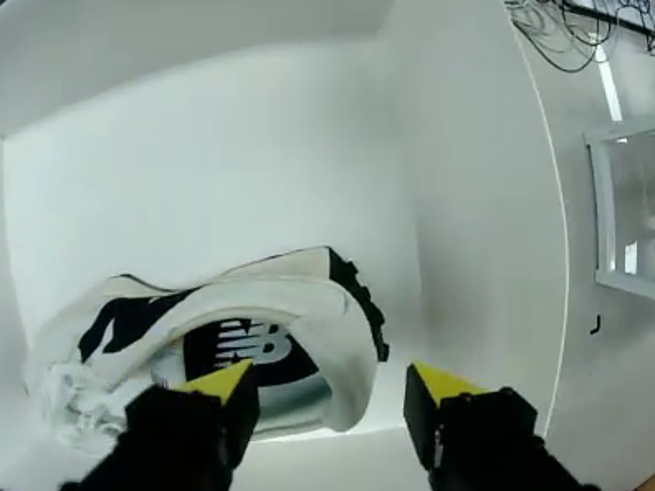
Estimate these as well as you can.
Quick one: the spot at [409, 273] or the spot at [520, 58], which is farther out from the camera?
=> the spot at [409, 273]
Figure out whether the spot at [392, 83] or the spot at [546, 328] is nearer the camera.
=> the spot at [546, 328]
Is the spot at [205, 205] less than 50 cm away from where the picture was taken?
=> yes
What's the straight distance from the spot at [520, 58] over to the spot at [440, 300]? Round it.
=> approx. 15 cm
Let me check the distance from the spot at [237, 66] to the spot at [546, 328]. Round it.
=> approx. 24 cm
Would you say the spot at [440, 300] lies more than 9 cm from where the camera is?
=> yes
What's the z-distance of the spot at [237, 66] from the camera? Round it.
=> approx. 22 cm
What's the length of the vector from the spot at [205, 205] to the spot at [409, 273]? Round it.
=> approx. 15 cm
